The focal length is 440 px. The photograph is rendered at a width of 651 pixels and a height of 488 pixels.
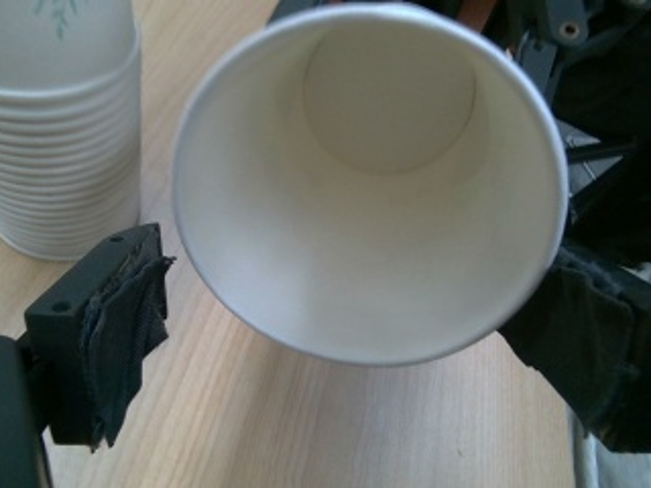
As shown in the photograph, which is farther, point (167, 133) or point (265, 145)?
point (167, 133)

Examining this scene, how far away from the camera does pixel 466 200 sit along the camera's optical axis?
0.364 feet

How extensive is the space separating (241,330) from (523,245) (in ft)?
0.51

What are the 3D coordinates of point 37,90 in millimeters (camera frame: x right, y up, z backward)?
(-88, 47, -127)

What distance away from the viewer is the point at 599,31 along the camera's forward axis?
0.483ft

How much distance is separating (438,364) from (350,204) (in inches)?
5.52

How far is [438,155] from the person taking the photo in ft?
0.45

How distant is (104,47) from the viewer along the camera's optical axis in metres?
0.13

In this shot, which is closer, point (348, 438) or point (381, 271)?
point (381, 271)

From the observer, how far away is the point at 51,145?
144 mm

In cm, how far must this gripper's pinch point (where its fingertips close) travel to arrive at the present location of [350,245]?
1.5

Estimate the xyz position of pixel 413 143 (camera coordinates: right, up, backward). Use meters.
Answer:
(0.027, 0.031, -0.138)

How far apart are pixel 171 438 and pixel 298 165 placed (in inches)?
5.03

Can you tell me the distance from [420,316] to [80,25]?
0.406 ft

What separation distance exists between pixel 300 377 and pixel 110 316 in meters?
0.15

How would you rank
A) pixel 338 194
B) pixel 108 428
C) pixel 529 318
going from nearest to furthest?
1. pixel 108 428
2. pixel 529 318
3. pixel 338 194

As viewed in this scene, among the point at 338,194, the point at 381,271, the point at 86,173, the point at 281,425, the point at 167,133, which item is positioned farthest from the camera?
the point at 167,133

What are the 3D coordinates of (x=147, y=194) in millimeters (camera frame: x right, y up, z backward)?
(-99, 28, -238)

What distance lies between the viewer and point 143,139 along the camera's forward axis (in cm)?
25.8

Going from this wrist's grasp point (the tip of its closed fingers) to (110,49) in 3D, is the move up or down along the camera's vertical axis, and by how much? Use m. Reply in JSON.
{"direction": "up", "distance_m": 0.065}

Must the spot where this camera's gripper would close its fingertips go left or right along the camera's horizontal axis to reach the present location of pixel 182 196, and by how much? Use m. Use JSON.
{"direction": "left", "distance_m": 0.027}

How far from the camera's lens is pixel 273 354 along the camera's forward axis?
21.4cm

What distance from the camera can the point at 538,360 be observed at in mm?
94

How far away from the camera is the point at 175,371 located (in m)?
0.19

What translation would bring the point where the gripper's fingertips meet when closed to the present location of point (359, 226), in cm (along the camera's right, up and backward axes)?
(1.0, 0.7, -2.0)

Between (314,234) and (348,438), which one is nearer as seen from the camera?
(314,234)

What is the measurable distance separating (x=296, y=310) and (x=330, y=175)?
0.06 metres
